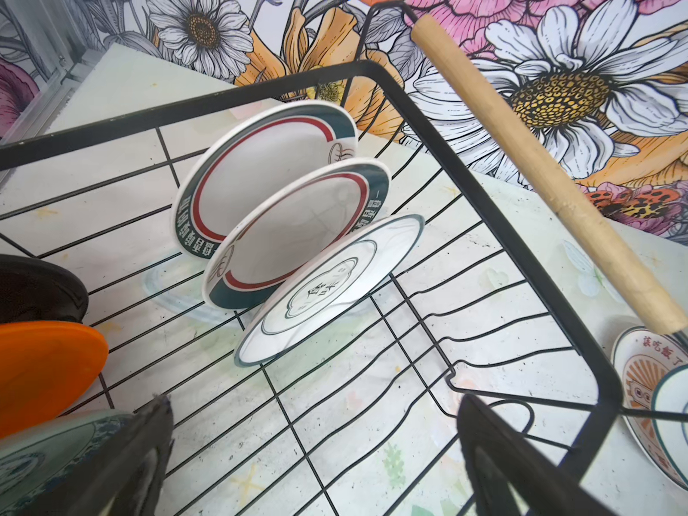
I'm checking: point (x=340, y=179) further than 400mm from the camera? True or false?
=> false
I'm checking: the rack @ (x=549, y=179) further than 110mm from the camera? True or false?
=> true
I'm checking: point (x=142, y=26) further than 200mm from the camera? True or false?
=> true
I'm checking: point (x=427, y=18) further than 170mm from the camera? True or false?
=> true
